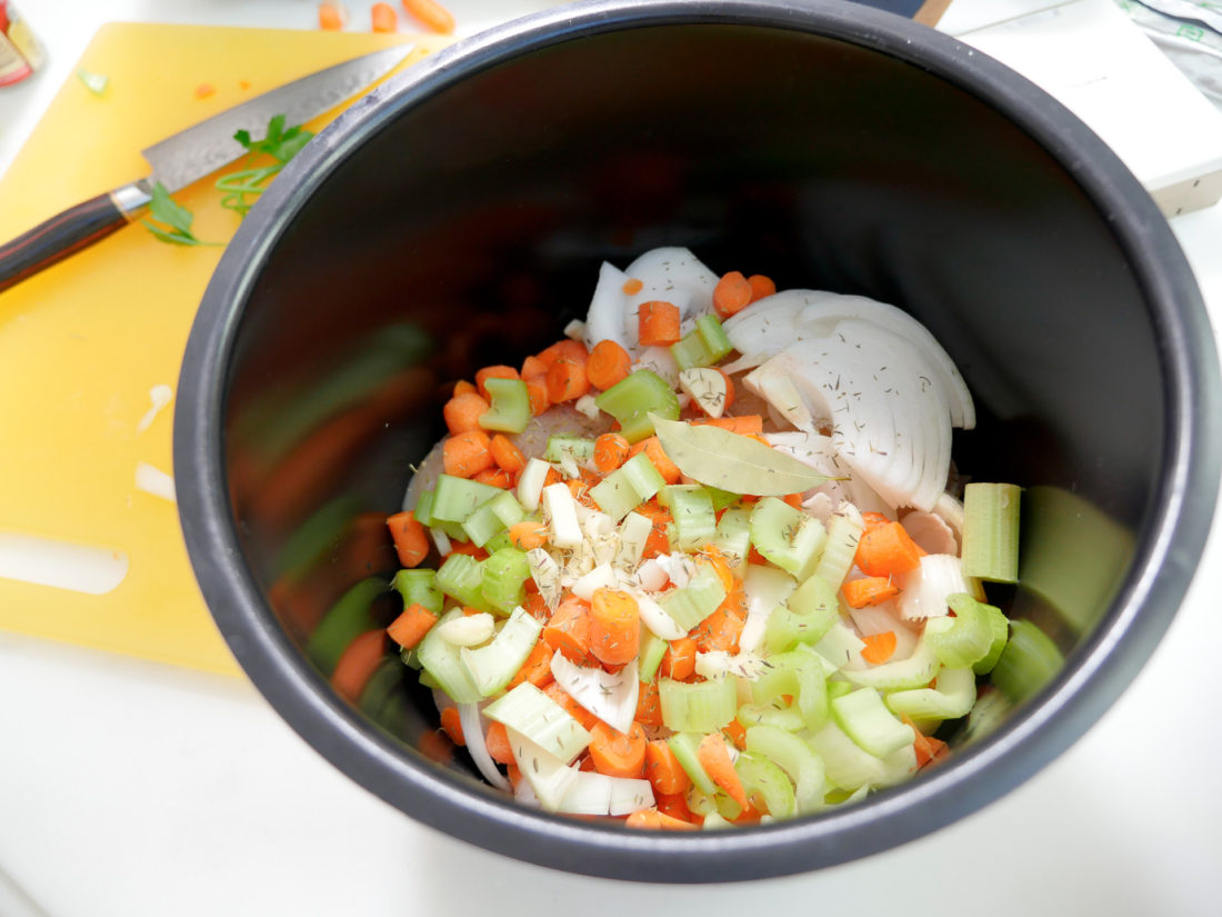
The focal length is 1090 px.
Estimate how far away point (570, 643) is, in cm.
32.4
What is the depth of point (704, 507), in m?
0.340
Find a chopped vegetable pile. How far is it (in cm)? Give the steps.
Position in the image: (707, 557)
Edges: (389, 630), (1014, 488)
Size in pixels = √((1014 - 389)² + (630 - 488)²) = 641 px
Real size ≈ 19.8 cm
Distance from the camera = focal length · real size / size in pixels = 1090 · 19.8 / 641 = 33.7 cm
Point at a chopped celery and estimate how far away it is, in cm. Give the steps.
Position in the image: (991, 530)
Edges: (990, 485), (992, 581)
Size in pixels = √((992 - 990)² + (581 - 485)²) = 96 px
Real size ≈ 2.9 cm
Distance from the camera = focal length · real size / size in pixels = 1090 · 2.9 / 96 = 32.9 cm
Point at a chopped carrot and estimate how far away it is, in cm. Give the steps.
Position in the image: (613, 627)
Edges: (611, 589), (618, 664)
Size in pixels = √((618 - 611)² + (664 - 589)²) = 75 px
Real size ≈ 2.2 cm
Distance from the camera = focal length · real size / size in pixels = 1090 · 2.2 / 75 = 32.0 cm
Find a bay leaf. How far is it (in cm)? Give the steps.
Position in the image: (733, 460)
Edges: (654, 429), (818, 486)
Size in pixels = √((818 - 654)² + (486 - 429)²) = 174 px
Real size ≈ 5.4 cm
Distance from the camera = focal length · real size / size in pixels = 1090 · 5.4 / 174 = 33.8 cm
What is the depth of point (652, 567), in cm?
33.4
